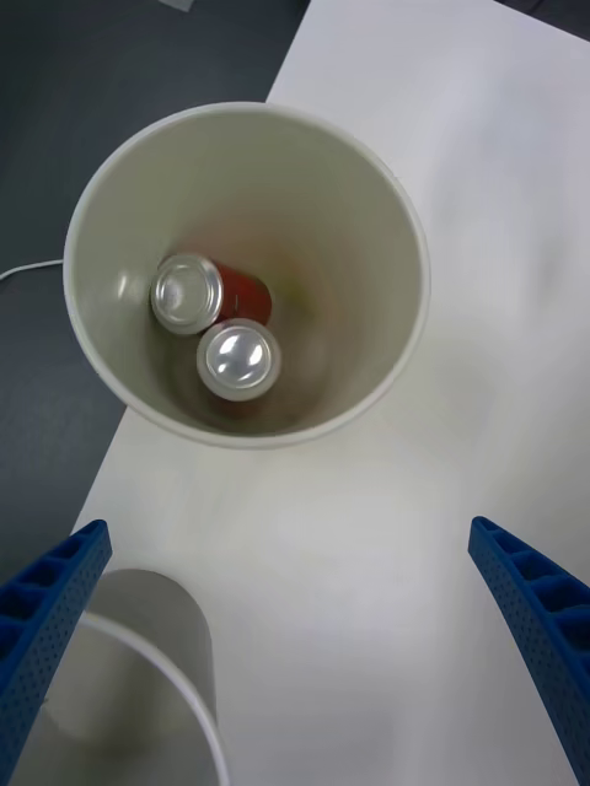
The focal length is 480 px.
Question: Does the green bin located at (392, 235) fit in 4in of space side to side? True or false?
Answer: False

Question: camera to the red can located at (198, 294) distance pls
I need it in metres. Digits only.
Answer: 0.373

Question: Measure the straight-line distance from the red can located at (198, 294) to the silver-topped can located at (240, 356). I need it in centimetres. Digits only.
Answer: 6.1

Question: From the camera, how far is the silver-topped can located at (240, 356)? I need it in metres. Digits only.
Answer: 0.360

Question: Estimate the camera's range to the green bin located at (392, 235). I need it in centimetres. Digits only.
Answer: 31.4

